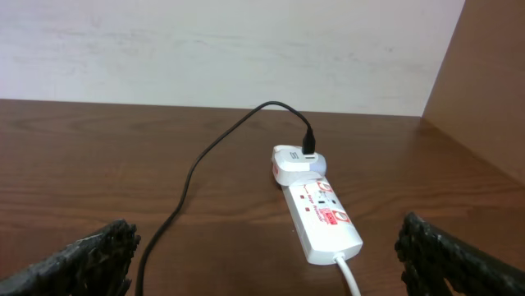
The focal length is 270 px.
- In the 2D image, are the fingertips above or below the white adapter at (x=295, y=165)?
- Below
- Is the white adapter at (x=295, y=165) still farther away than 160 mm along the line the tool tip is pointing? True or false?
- True
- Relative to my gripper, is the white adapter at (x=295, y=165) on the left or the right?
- Right
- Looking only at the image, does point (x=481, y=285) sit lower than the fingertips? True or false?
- True
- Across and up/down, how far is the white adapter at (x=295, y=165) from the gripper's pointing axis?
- Right: 45 mm, down: 95 mm
